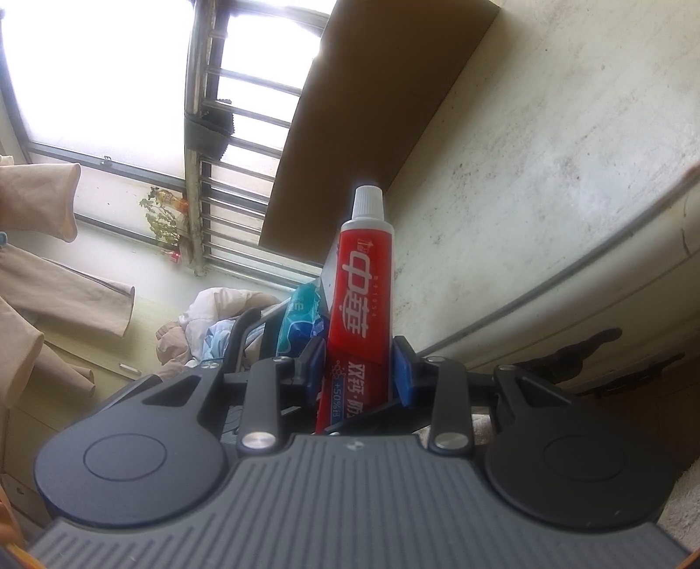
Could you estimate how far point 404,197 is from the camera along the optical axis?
0.31 metres

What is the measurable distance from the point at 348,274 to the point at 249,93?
3.348 feet

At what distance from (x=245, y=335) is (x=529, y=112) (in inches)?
28.11

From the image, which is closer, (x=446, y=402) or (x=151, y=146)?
(x=446, y=402)

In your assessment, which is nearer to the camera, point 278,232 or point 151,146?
point 278,232

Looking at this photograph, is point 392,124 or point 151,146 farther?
point 151,146

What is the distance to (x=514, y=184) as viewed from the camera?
0.15 m

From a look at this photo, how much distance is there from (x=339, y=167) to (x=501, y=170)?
0.21m

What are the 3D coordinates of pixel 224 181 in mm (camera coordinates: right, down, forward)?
(-548, -367, 1272)

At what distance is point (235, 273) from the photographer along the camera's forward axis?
6.317ft

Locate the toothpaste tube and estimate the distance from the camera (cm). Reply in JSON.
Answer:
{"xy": [363, 302], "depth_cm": 12.5}

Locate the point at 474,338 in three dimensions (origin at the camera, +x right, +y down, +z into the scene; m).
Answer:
(0.062, 0.036, 0.158)

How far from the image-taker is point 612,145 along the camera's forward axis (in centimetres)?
9.0

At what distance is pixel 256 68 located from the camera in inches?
33.04

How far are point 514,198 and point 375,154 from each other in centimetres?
20.9

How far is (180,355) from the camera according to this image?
786 millimetres

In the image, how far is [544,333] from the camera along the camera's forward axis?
12.5 centimetres

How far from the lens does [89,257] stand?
5.245 feet
